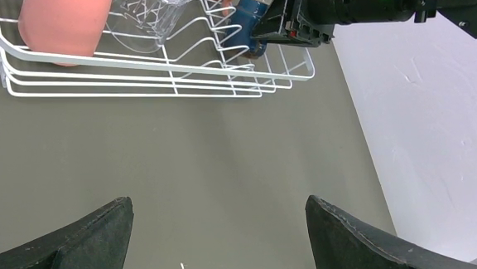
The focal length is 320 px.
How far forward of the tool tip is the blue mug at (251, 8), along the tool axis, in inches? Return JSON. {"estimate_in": 15.2}
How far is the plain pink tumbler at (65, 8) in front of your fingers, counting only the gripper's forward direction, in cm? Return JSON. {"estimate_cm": 19.1}
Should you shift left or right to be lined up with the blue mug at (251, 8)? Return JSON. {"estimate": "right"}
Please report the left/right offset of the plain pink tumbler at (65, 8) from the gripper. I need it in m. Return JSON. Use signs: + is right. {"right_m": -0.130}
